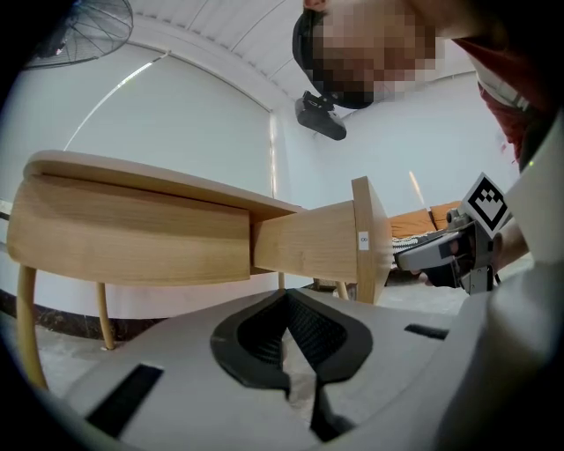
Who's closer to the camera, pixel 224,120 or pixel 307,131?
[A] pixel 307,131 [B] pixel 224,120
B
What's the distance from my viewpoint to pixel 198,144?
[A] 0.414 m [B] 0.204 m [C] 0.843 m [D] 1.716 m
C
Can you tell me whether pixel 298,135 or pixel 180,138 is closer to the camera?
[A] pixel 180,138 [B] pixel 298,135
A
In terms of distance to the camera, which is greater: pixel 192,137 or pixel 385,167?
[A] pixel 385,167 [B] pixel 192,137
A
